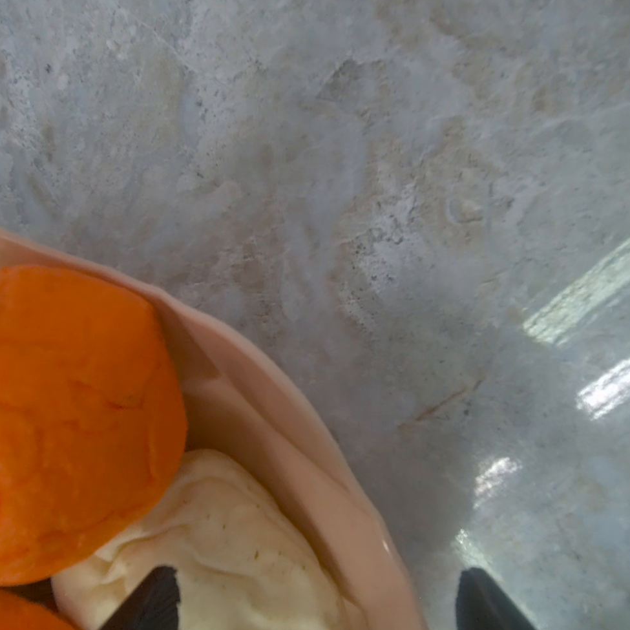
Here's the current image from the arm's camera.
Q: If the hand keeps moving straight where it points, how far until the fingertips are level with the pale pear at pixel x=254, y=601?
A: 1.3 cm
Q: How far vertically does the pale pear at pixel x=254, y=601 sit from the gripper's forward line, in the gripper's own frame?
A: down: 2.1 cm
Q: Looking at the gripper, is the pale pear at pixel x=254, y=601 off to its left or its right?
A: left
